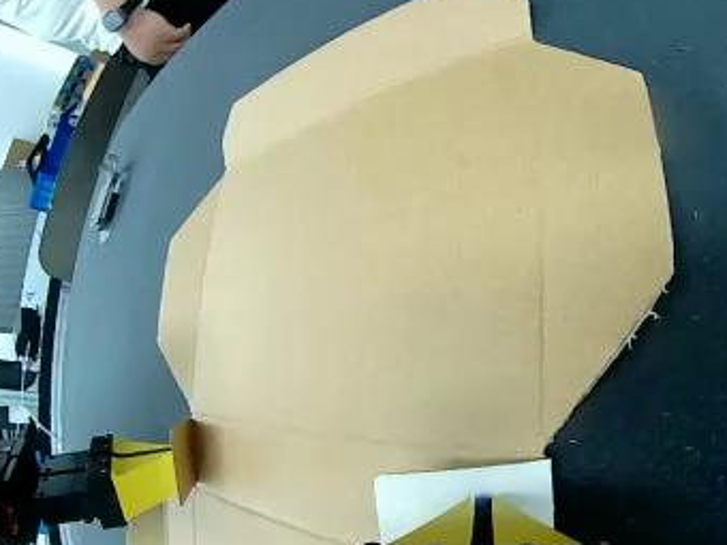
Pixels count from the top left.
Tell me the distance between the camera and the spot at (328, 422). approx. 15.3 cm
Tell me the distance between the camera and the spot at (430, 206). approx. 14.5 cm
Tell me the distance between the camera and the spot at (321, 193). approx. 18.8 cm
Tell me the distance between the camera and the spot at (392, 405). approx. 13.5 cm
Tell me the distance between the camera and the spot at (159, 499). approx. 18.2 cm
